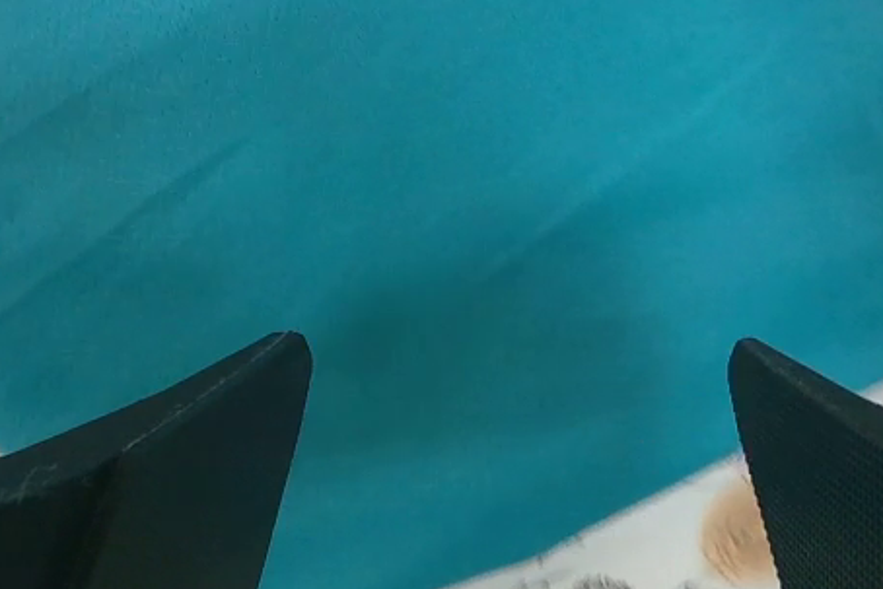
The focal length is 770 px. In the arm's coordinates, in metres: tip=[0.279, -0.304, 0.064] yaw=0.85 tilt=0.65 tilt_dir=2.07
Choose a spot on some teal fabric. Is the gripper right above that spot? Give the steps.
Teal fabric: at (520, 96)
Spot straight below the gripper: (471, 292)
Gap right in the picture ≈ 0.012 m
Gap up in the picture ≈ 0.047 m
Picture right, in the arm's axes = (cos(yaw), sin(yaw)) = (cos(0.85), sin(0.85)) = (0.660, 0.751)
Picture up, in the arm's axes = (-sin(yaw), cos(yaw)) = (-0.751, 0.660)
Move = gap right × picture right + gap up × picture up = 0.012 × (0.660, 0.751) + 0.047 × (-0.751, 0.660) = (-0.027, 0.040) m
Goal = tip + move = (0.279, -0.304) + (-0.027, 0.040) = (0.252, -0.264) m
Length of the move = √((-0.027)² + 0.040²) = 0.048 m
Lined up (within 0.02 m)? 0.048 ≥ 0.02, so no
